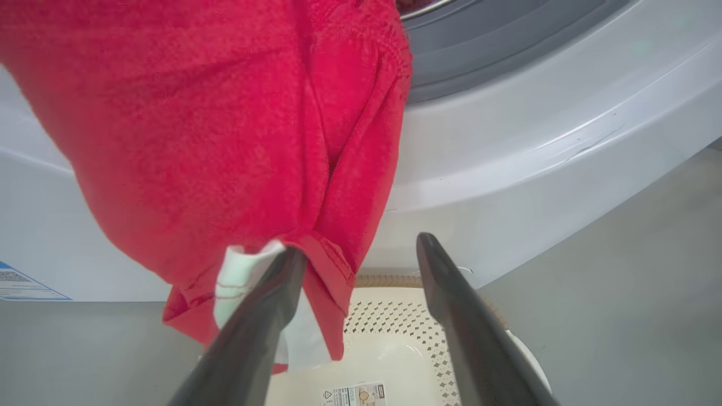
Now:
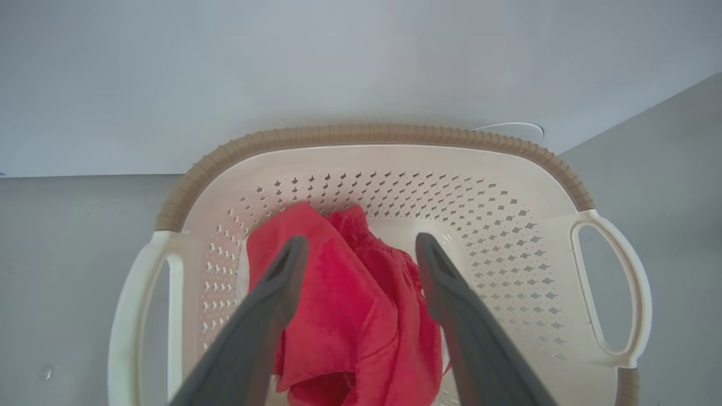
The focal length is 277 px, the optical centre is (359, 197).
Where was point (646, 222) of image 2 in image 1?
[616, 312]
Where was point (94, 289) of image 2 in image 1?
[124, 379]
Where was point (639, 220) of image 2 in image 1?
[610, 311]
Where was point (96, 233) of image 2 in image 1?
[134, 327]
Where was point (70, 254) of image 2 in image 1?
[109, 345]
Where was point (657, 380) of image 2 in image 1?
out of view
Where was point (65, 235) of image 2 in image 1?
[107, 328]
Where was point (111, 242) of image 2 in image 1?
[146, 335]
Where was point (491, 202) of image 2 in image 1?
hidden
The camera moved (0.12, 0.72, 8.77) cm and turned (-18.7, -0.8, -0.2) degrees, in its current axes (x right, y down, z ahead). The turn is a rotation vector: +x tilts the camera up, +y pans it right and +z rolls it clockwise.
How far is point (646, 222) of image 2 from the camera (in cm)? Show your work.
Same point in image 1: (616, 312)
Lens distortion: too large to triangulate
Estimated depth ≈ 46.2 cm
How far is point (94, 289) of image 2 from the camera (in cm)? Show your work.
Same point in image 1: (124, 379)
Lens distortion: too large to triangulate
Estimated depth ≈ 26.1 cm
